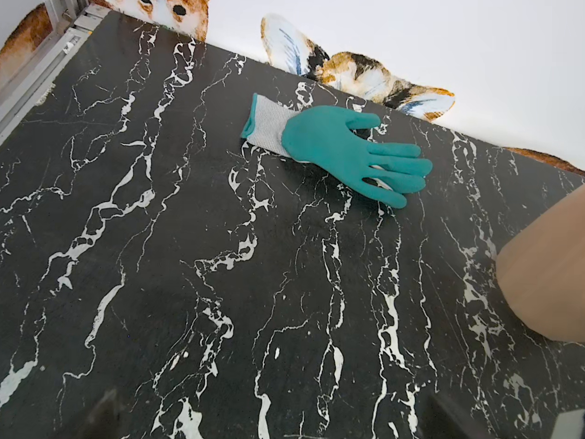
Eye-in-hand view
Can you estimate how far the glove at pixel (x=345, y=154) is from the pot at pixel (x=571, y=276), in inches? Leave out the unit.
8.9

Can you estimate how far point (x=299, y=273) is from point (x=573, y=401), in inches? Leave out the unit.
11.4

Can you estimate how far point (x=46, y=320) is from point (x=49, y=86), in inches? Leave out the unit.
9.5

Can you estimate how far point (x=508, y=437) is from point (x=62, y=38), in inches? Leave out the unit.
24.4

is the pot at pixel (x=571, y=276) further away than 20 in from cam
No

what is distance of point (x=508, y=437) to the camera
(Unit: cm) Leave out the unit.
27.4

